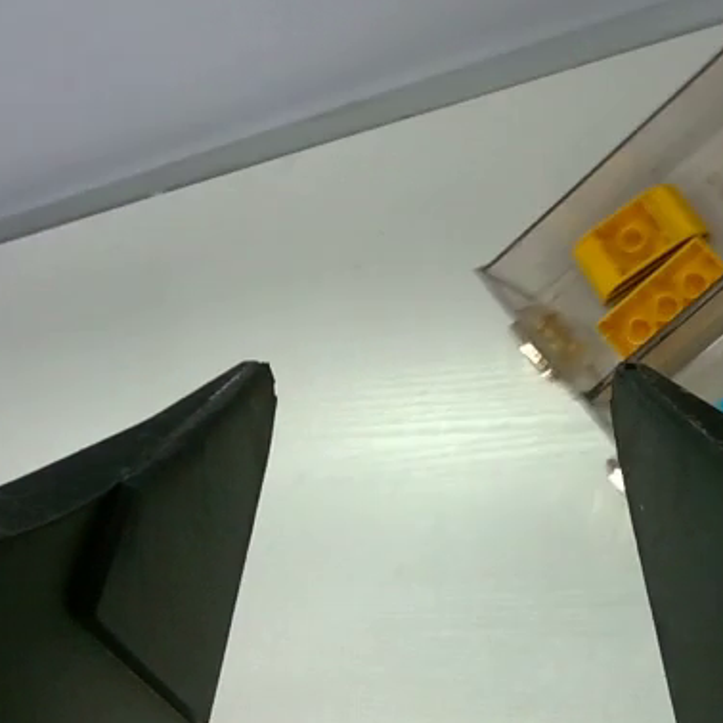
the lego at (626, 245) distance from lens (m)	0.365
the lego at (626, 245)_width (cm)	3.3
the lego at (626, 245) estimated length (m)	0.059
